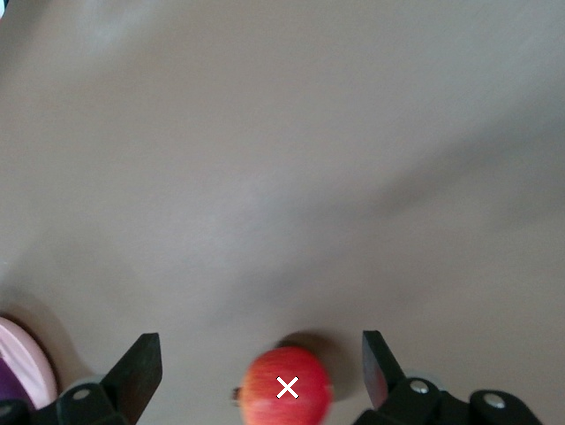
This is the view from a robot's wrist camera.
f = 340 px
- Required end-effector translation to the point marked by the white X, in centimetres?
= right: 1.4, then down: 8.6, then forward: 9.0
